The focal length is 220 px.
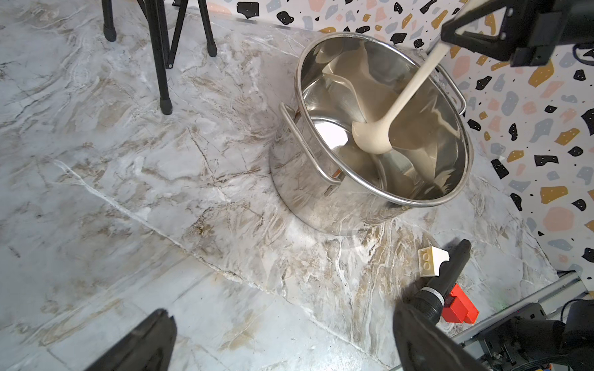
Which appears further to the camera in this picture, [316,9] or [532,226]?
[532,226]

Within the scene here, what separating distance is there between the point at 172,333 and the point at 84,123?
0.375 m

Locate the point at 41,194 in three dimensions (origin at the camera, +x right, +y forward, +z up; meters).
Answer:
(-0.322, 0.263, -0.011)

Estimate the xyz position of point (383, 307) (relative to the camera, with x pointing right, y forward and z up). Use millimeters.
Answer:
(140, 372, -187)

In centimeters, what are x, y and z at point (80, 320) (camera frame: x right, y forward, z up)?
(-24.2, 23.2, -14.1)

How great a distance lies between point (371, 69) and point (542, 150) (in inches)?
22.51

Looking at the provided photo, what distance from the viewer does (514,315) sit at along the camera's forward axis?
17.77 inches

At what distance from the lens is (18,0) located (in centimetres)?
35.4

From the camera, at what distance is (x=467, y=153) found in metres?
0.330

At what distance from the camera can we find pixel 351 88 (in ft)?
1.418

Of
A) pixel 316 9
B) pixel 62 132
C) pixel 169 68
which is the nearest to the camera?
pixel 62 132

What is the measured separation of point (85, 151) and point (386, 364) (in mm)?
523

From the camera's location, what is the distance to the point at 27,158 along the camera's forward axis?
27.3 centimetres

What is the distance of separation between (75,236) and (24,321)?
89 mm

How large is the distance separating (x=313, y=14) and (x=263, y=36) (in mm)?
177

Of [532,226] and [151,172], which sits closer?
[151,172]

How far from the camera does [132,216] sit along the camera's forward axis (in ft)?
0.955

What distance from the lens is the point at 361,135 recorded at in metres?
0.448

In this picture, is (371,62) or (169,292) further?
(371,62)

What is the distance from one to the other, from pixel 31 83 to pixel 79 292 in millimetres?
299

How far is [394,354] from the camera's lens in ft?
1.139

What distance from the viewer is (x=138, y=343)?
2.72 inches

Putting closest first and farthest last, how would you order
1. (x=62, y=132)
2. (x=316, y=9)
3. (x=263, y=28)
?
(x=62, y=132)
(x=263, y=28)
(x=316, y=9)
